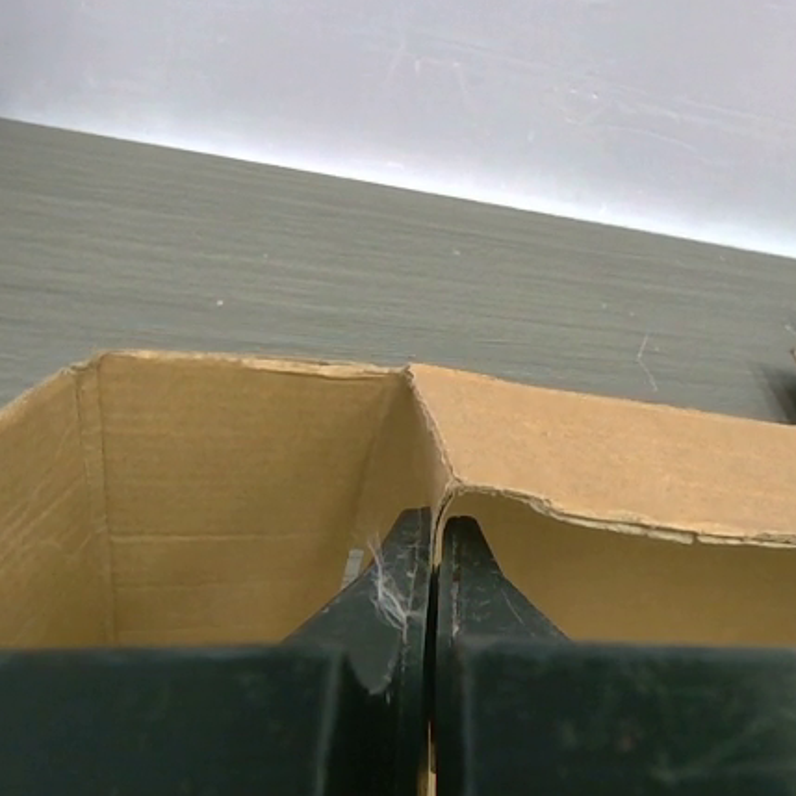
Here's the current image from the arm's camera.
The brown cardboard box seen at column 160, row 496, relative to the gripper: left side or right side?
left
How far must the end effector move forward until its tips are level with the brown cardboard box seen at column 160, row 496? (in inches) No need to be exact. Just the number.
1
